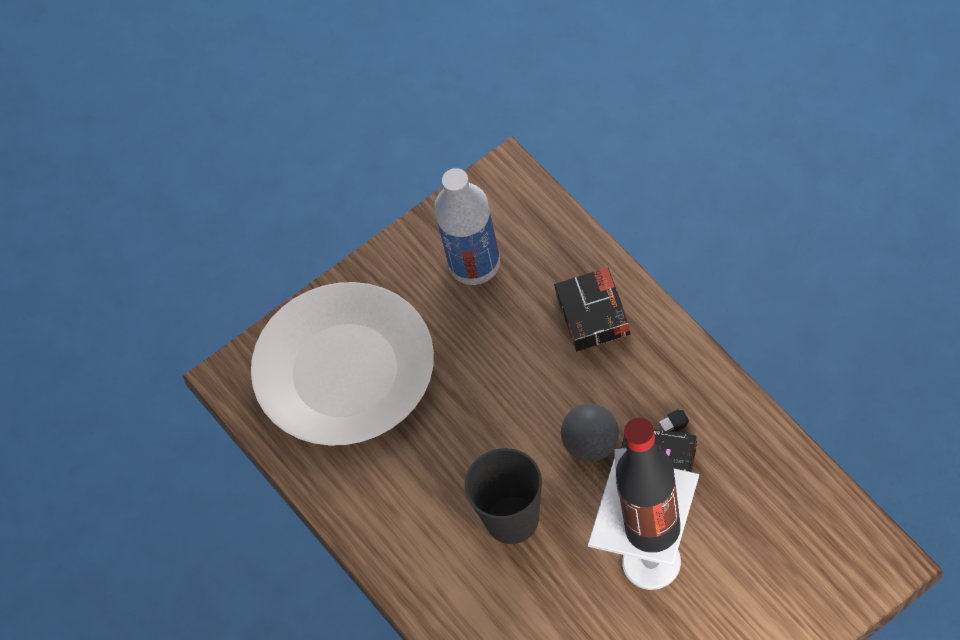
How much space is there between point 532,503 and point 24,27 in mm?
1802

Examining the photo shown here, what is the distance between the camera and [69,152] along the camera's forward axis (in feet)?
14.22

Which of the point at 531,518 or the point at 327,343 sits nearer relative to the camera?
the point at 531,518

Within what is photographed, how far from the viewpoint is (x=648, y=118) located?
13.907ft

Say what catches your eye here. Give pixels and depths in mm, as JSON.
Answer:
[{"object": "plate", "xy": [342, 363], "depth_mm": 3229}, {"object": "box", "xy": [592, 309], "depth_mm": 3197}]

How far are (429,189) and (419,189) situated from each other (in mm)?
16

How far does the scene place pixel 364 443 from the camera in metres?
3.18

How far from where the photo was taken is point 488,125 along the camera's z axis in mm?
4267

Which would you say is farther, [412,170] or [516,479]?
[412,170]

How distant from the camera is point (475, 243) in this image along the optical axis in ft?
10.45

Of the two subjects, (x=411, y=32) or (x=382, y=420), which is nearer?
(x=382, y=420)

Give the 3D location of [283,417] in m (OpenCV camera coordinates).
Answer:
(-0.230, 0.114, 3.187)

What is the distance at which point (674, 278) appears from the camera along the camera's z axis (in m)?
4.09

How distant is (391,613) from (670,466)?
1.454 feet

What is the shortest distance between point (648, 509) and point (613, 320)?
0.42 meters

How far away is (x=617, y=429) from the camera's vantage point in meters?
3.10

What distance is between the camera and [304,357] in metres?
3.24

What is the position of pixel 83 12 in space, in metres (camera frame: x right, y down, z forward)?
(-0.652, -0.506, 4.467)
